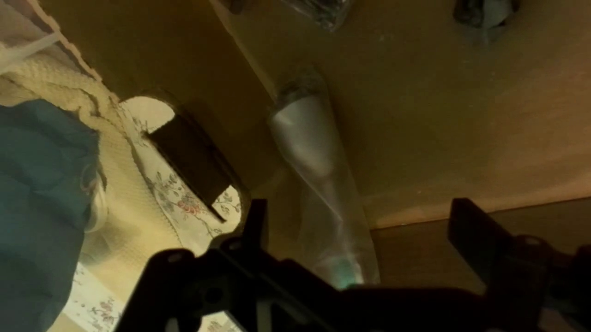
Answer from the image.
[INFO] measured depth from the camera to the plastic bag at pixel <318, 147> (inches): 8.4
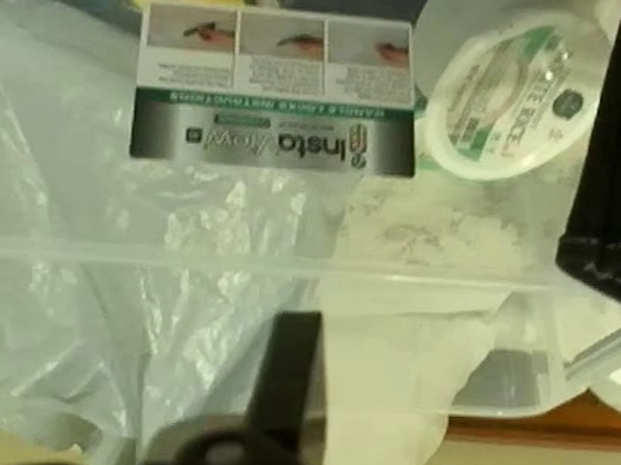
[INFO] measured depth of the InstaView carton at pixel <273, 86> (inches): 22.0
